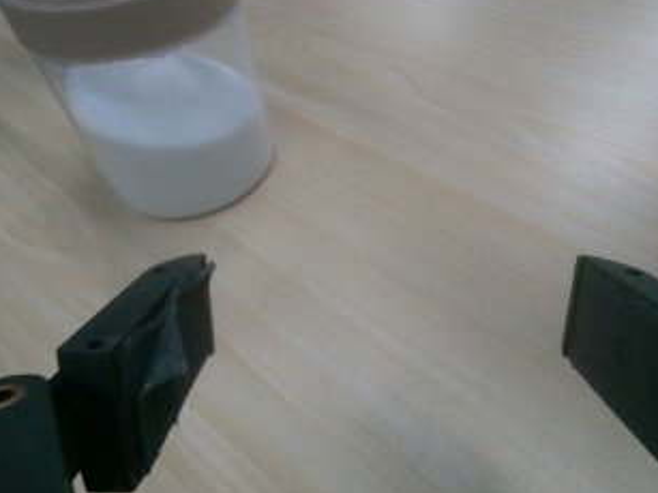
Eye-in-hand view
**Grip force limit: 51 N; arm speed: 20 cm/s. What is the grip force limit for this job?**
51 N

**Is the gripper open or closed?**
It is open.

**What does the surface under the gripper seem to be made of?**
It seems to be made of wood or a wood-look laminate.

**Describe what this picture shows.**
Two dark gripper fingers are held over a light wood-grain surface, with a clear lidded container of white contents standing at the upper left.

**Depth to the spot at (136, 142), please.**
Approx. 17.8 centimeters.

